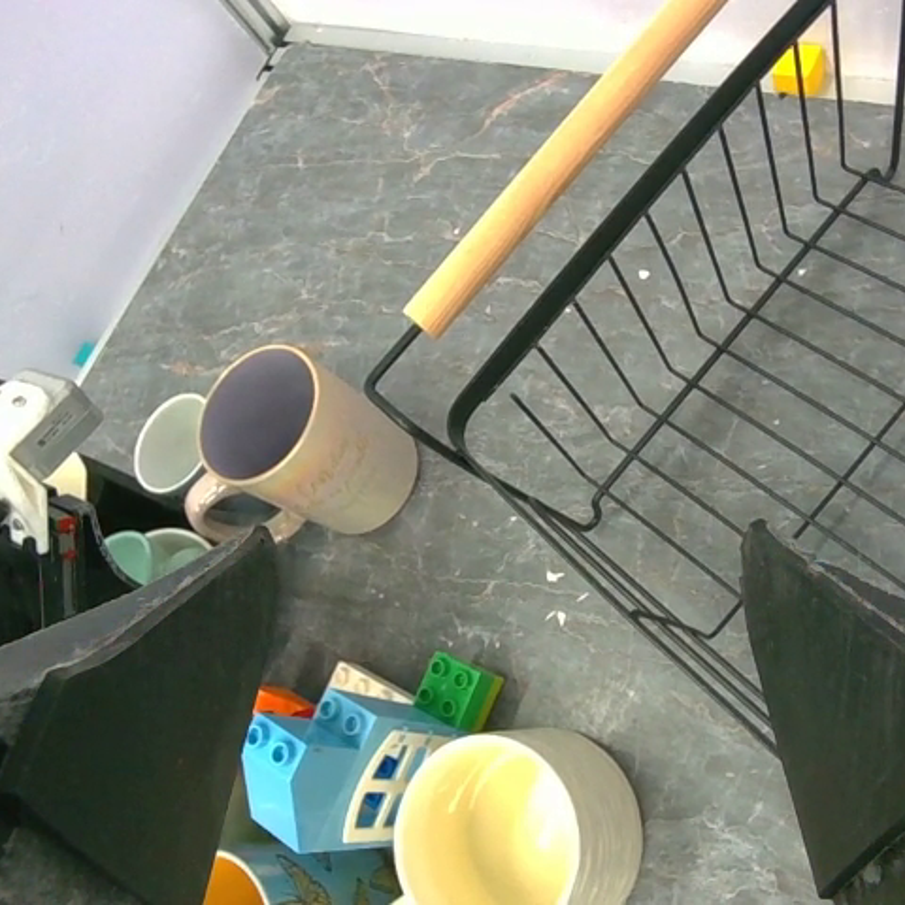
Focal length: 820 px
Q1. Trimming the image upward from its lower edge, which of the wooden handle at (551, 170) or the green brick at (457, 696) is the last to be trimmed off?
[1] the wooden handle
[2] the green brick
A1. 1

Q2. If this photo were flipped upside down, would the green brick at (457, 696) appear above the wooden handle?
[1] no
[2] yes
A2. 2

